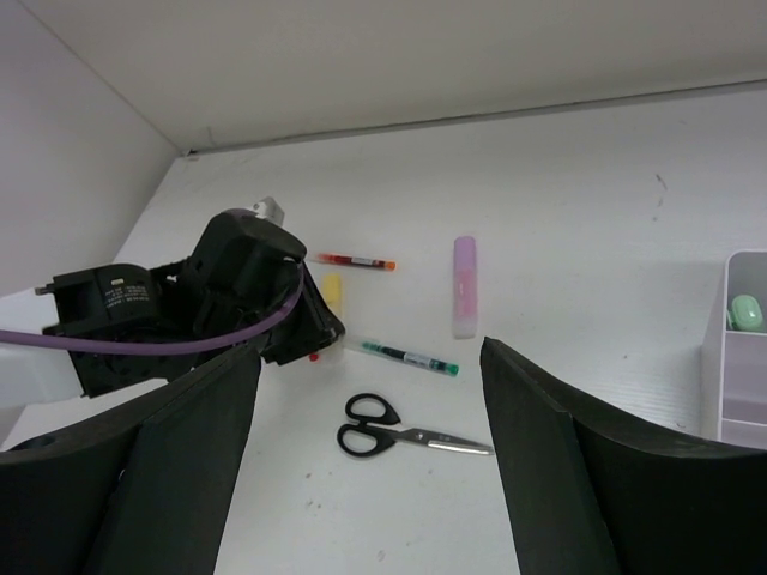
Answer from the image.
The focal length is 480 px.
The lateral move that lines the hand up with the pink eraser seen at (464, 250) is 9.4 cm to the right.
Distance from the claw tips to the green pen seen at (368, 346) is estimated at 37.8 cm.
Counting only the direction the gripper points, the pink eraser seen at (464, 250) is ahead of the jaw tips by 29.1 cm.
